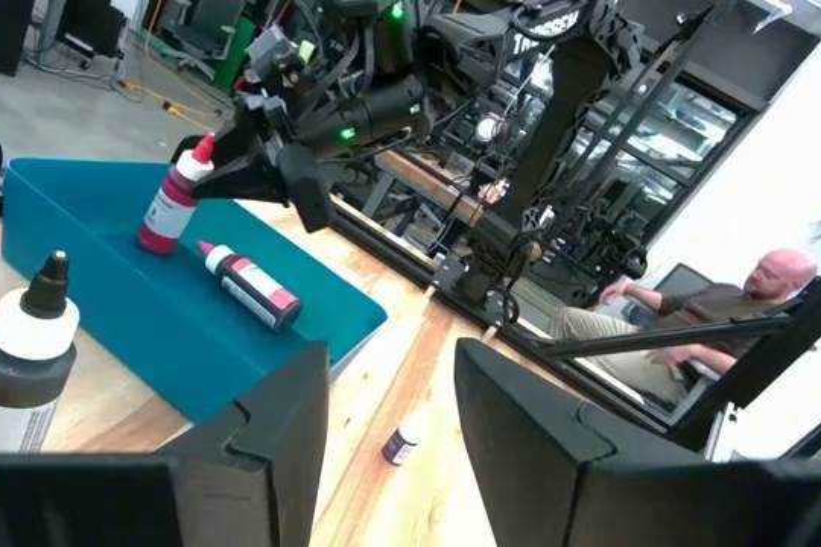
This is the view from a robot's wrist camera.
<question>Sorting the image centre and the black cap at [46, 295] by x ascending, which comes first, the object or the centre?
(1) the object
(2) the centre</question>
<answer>1</answer>
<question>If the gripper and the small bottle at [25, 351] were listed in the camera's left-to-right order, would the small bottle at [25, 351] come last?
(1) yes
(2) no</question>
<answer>2</answer>
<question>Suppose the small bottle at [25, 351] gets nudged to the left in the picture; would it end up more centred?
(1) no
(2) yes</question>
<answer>1</answer>
